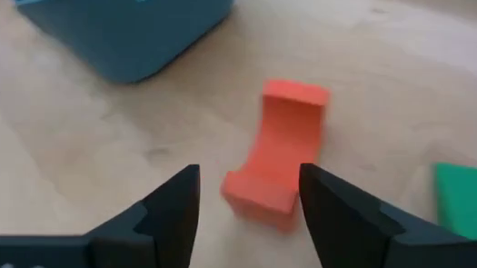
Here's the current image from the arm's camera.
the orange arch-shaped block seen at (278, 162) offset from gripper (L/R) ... Right 0.6 in.
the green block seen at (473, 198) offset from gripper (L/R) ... Right 3.3 in.
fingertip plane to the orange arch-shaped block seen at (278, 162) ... 1.0 in.
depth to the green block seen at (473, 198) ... 4.3 in.
